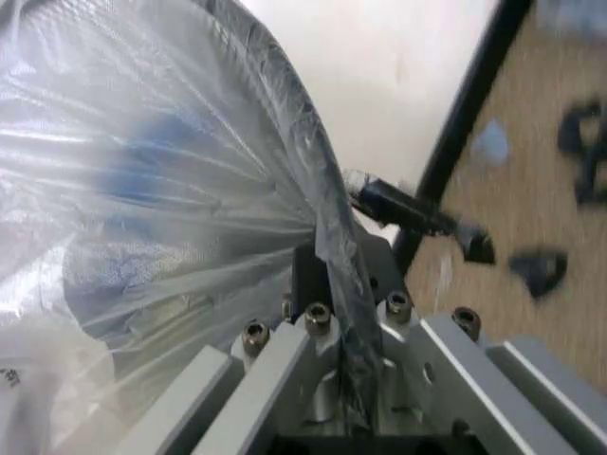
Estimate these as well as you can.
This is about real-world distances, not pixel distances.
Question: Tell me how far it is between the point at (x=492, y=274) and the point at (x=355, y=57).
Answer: 11 inches.

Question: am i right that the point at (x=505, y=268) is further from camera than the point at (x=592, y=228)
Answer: Yes.

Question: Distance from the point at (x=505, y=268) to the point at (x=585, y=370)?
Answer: 4 inches.

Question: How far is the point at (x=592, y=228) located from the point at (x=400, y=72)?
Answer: 10 inches.

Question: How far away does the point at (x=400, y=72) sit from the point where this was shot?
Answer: 15 inches.

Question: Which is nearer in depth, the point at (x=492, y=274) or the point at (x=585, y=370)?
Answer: The point at (x=585, y=370).

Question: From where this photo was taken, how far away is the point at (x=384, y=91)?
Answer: 15 inches.

